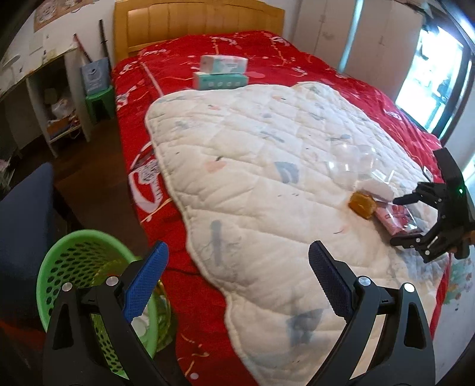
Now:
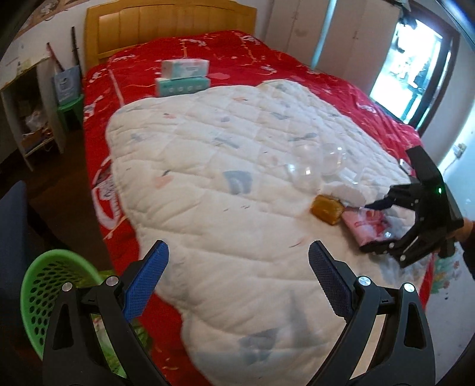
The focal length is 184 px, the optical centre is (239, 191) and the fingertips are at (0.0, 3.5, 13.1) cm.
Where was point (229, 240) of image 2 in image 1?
[283, 223]
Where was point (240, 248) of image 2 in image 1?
[292, 231]
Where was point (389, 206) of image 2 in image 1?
[416, 201]
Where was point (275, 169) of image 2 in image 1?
[317, 165]
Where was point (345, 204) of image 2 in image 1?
[377, 200]
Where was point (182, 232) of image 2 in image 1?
[237, 214]
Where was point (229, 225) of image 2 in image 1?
[282, 209]
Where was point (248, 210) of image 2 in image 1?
[298, 198]
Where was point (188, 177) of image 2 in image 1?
[240, 164]
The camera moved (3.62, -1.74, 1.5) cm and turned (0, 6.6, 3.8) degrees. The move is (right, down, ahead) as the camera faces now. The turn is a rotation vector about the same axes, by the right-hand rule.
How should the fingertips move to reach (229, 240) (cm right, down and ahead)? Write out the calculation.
Same point in image 1: (283, 223)
Lens distortion: small
Without the rotation = (283, 223) rotated by (0, -6.6, -3.8) degrees = (263, 220)
Shift in x = 263 − 229 = 34 px
Pixels from centre = 263 − 239 = 24 px
Depth = (focal length × move right − pixels from centre × move ahead) / shift = (184 × 3.62 − 24 × 1.5) / 34 = (666.08 − 36) / 34 = 630.08 / 34 = 18.5 cm
Right of the camera = (x − centre x) × depth / focal length = (229 − 239) × 18.5 / 184 = -1.0 cm
Down from the camera = (y − centre y) × depth / focal length = (240 − 191) × 18.5 / 184 = 4.9 cm
From the fingertips = (right, down, depth) − fingertips = (-1.0, 4.9, 18.5) − (0.0, 3.5, 13.1) = (-1.0, 1.4, 5.4) cm
Is that point where the fingertips would close? no
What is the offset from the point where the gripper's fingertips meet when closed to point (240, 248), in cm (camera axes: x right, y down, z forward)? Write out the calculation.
Same point in image 1: (292, 231)
Lens distortion: too large to triangulate
Depth by eye ≈ 17.7 cm
Right of the camera ≈ 0.2 cm
Down from the camera ≈ 5.7 cm
From the fingertips = (right, down, depth) − fingertips = (0.2, 5.7, 17.7) − (0.0, 3.5, 13.1) = (0.2, 2.2, 4.6) cm
Is that point where the fingertips would close? no
